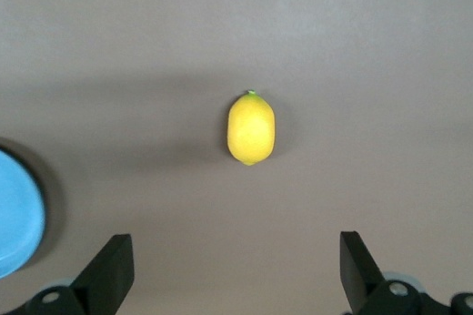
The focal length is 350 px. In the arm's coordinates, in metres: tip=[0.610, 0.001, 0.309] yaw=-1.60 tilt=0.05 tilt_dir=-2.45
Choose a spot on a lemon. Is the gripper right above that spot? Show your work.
Lemon: at (251, 116)
Going straight down, the gripper lands at: (241, 128)
Gap right in the picture: about 0.012 m
Gap up in the picture: about 0.012 m
Picture right, in the arm's axes = (cos(yaw), sin(yaw)) = (cos(-1.60), sin(-1.60)) = (-0.029, -1.000)
Picture up, in the arm's axes = (-sin(yaw), cos(yaw)) = (1.000, -0.029)
Move = gap right * picture right + gap up * picture up = 0.012 * (-0.029, -1.000) + 0.012 * (1.000, -0.029) = (0.012, -0.012) m
Goal = tip + move = (0.610, 0.001) + (0.012, -0.012) = (0.622, -0.011) m
Length of the move = sqrt(0.012^2 + (-0.012)^2) = 0.017 m
Lined up (within 0.02 m)? 0.017 < 0.02, so yes
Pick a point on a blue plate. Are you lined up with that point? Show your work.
Blue plate: at (5, 198)
Going straight down, the gripper lands at: (241, 128)
Gap right in the picture: about -0.315 m
Gap up in the picture: about -0.100 m
Picture right, in the arm's axes = (cos(yaw), sin(yaw)) = (cos(-1.60), sin(-1.60)) = (-0.029, -1.000)
Picture up, in the arm's axes = (-sin(yaw), cos(yaw)) = (1.000, -0.029)
Move = gap right * picture right + gap up * picture up = -0.315 * (-0.029, -1.000) + (-0.100) * (1.000, -0.029) = (-0.091, 0.318) m
Goal = tip + move = (0.610, 0.001) + (-0.091, 0.318) = (0.519, 0.319) m
Length of the move = sqrt((-0.091)^2 + 0.318^2) = 0.331 m
Lined up (within 0.02 m)? 0.331 >= 0.02, so no
